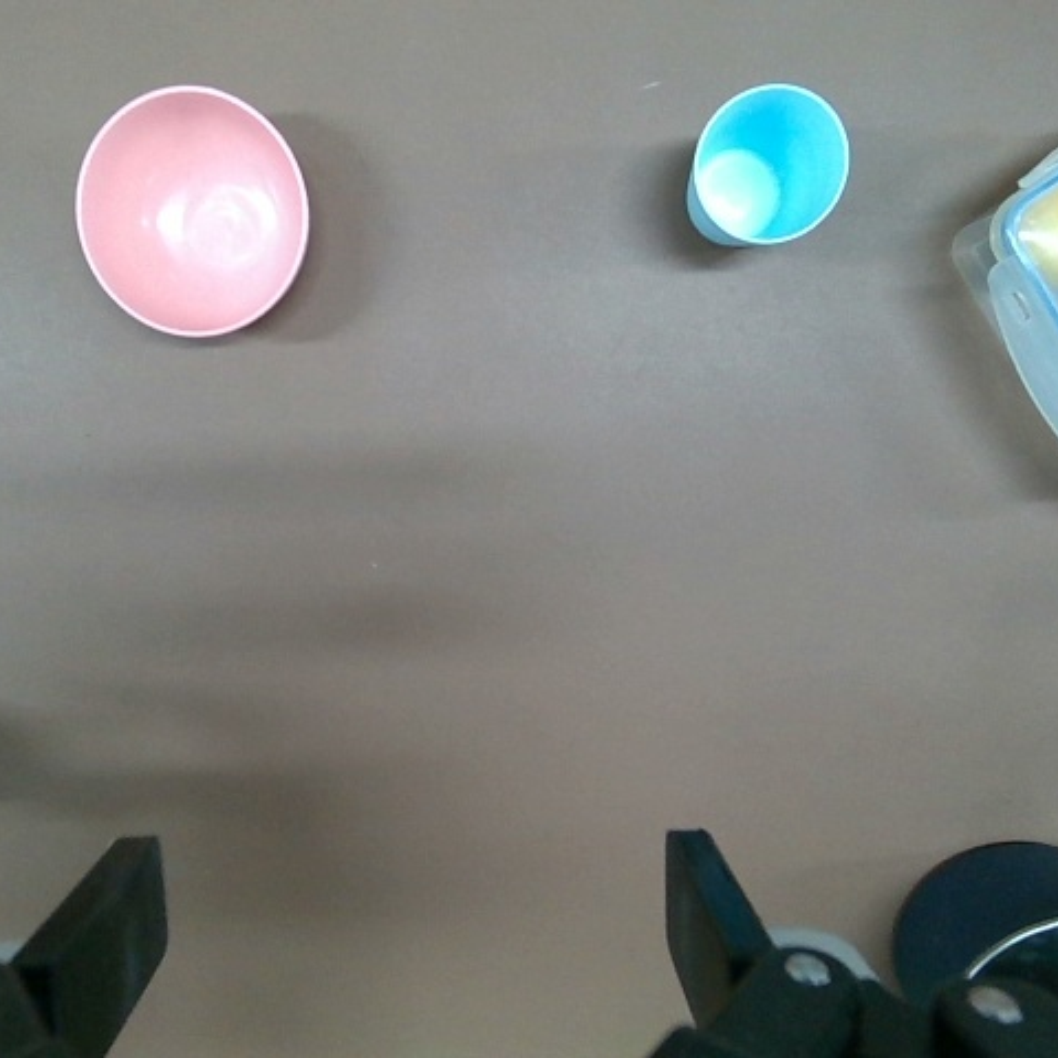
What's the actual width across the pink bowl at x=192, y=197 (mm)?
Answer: Looks like 132 mm.
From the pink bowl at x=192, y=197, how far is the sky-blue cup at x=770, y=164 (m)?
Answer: I get 0.340 m.
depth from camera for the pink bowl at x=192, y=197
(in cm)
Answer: Its depth is about 50.9 cm.
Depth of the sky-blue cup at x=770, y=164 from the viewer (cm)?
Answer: About 48.8 cm.
